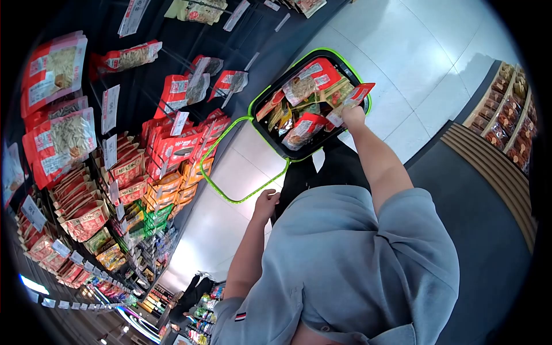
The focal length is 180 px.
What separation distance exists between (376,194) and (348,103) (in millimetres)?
393

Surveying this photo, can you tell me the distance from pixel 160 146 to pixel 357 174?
794 millimetres

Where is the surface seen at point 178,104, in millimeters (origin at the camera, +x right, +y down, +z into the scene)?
(-400, -302, 630)

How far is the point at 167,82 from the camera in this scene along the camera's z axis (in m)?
0.504

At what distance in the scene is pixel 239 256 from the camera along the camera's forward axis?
1.432 ft

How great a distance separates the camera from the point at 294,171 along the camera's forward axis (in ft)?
3.102

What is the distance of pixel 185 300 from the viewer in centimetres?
218.0

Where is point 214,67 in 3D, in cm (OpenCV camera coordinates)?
(-36.2, -66.8, 90.4)

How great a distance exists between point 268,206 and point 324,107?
51.5cm

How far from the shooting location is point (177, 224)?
2039mm

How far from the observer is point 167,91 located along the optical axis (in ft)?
1.747

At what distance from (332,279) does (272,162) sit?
116.8 centimetres

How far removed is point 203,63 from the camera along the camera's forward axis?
1.280ft

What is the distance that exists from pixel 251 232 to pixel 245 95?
87.8 cm

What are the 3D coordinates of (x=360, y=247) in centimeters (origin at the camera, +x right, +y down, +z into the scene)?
(12.4, 10.2, 21.3)

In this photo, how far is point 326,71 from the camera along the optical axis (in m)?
0.604

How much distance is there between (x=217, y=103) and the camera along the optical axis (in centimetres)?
108.9

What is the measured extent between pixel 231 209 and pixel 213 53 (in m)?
1.507
